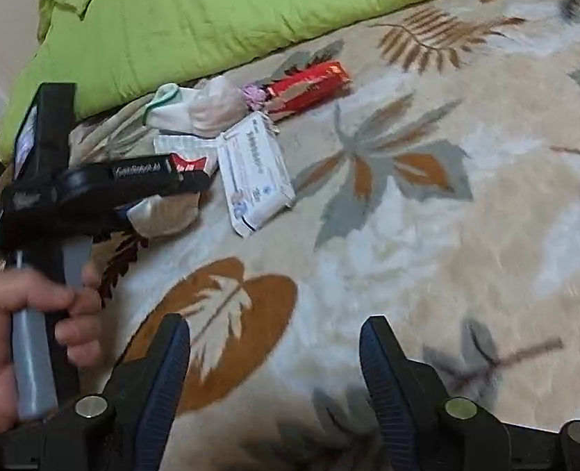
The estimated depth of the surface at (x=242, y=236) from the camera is 32.6 cm.
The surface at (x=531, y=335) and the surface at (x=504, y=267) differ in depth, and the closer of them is the surface at (x=531, y=335).
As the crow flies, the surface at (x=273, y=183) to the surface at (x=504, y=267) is 17.5 cm.
